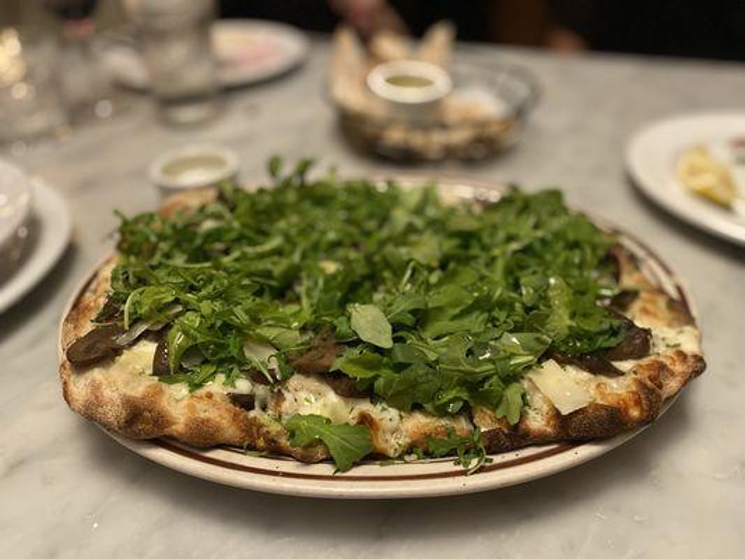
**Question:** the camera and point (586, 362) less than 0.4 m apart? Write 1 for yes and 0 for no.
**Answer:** 0

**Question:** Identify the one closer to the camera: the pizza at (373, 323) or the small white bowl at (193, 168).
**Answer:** the pizza

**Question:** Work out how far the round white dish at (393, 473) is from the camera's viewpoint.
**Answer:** approximately 0.535 m

